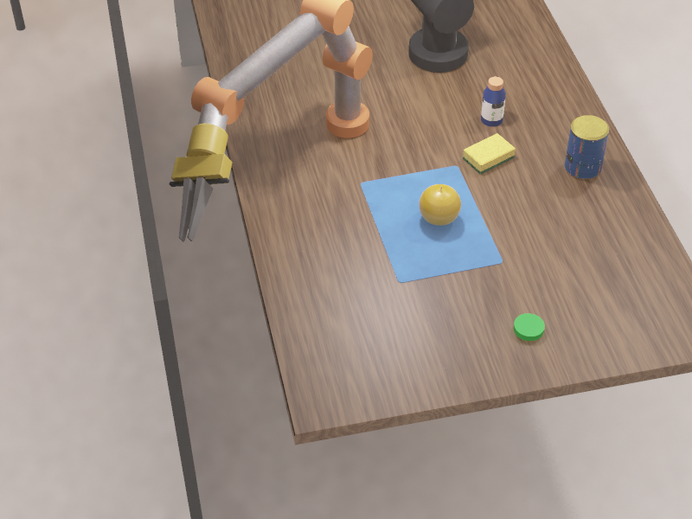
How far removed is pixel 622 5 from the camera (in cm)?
400.9

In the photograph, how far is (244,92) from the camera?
2.357 m

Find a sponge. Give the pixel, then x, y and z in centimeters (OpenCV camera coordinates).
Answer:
(489,153), at (28.7, -21.2, 251.8)

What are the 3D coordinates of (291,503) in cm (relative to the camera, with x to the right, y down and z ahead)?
(-11.8, 53.2, 273.8)

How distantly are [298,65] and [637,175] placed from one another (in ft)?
2.541

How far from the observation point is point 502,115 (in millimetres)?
2610

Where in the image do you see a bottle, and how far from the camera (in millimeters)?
(493, 103), 2571 millimeters

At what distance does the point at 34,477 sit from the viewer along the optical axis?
9.141ft

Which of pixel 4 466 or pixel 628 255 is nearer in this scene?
pixel 628 255

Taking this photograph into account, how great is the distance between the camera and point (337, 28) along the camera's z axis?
91.76 inches

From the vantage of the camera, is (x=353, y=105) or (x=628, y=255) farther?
(x=353, y=105)

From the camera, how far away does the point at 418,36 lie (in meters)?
2.773

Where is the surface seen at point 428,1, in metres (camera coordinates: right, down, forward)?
(0.173, -0.541, 2.634)

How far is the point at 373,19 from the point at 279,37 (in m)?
0.588

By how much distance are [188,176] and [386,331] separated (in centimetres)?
46.1

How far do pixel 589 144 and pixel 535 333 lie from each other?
0.439 m

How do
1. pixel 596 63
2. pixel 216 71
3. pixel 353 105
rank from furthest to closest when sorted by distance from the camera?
1. pixel 596 63
2. pixel 216 71
3. pixel 353 105

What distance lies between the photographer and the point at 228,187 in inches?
135.13

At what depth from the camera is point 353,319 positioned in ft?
7.388
